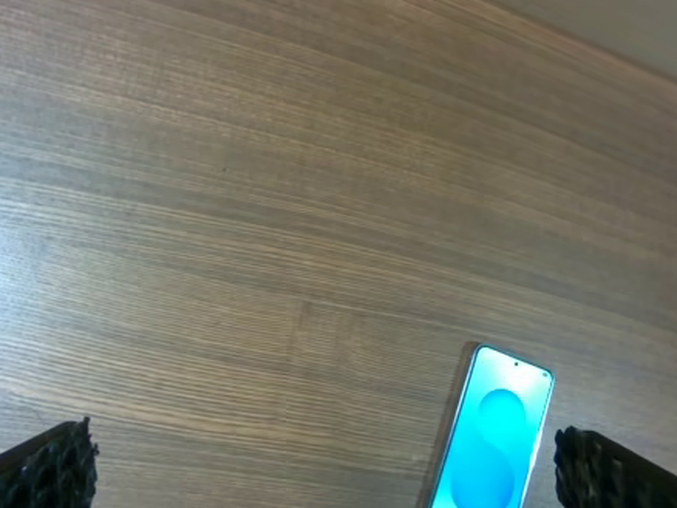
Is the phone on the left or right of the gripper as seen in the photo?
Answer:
right
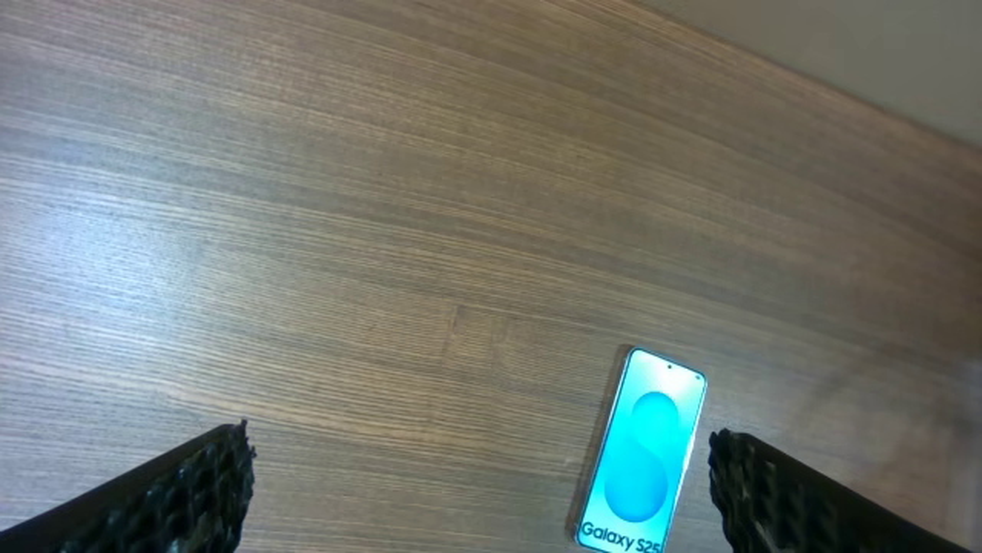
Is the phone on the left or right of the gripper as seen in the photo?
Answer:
right
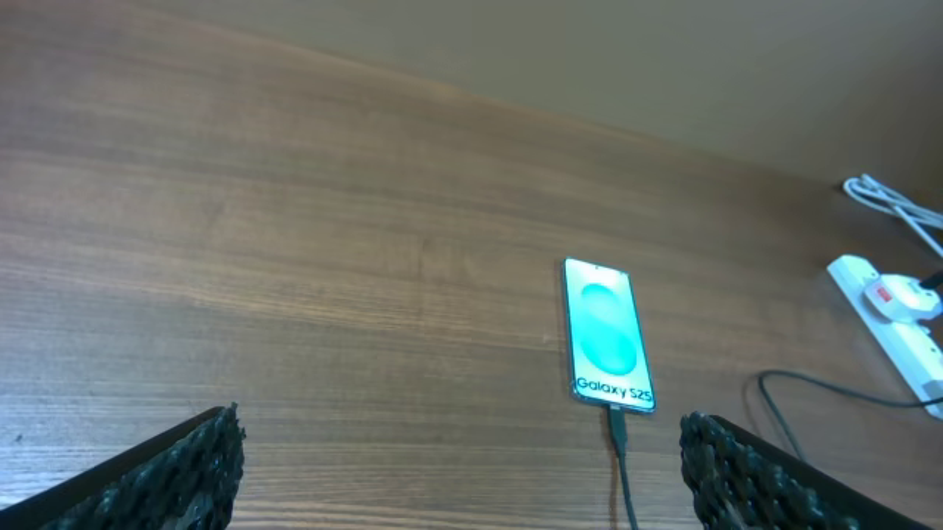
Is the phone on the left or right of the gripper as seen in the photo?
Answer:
right
